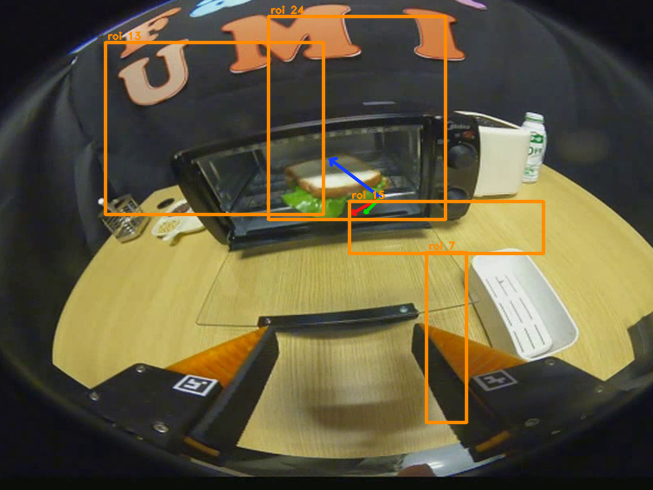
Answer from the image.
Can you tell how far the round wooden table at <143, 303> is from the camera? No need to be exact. 35 cm
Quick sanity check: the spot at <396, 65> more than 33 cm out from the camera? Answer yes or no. yes
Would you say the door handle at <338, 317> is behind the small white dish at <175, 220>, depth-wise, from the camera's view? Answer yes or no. no
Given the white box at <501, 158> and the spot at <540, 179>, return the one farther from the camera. the spot at <540, 179>
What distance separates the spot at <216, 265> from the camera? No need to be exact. 39 cm
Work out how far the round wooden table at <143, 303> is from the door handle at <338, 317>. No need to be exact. 34 cm
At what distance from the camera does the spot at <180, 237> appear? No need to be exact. 48 cm
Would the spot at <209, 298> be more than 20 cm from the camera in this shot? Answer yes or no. yes
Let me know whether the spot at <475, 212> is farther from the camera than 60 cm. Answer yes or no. no
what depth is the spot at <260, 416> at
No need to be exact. 19 cm
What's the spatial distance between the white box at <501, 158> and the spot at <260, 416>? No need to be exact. 51 cm
